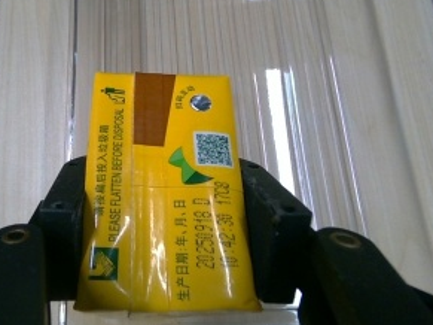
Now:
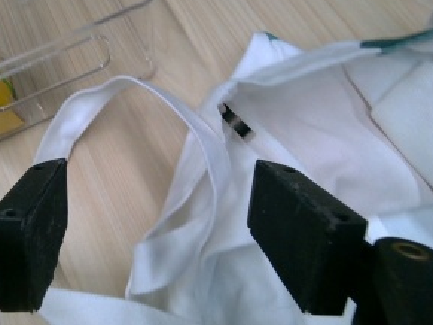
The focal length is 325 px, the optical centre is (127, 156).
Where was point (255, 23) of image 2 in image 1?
out of view
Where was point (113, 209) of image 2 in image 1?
out of view
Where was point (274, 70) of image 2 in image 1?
out of view
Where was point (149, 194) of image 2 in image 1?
out of view
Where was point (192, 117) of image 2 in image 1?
out of view
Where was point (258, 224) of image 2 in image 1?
on the gripper
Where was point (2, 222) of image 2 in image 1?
on the gripper
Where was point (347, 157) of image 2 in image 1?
out of view
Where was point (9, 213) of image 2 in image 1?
on the gripper
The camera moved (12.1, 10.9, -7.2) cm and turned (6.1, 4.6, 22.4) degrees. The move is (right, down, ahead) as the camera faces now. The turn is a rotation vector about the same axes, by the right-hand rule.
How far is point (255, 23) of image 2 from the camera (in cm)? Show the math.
In image 1: out of view, so can't triangulate
Depth by eye ≈ 25.7 cm
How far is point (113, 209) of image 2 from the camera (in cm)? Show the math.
In image 1: out of view, so can't triangulate
Depth by eye ≈ 22.1 cm
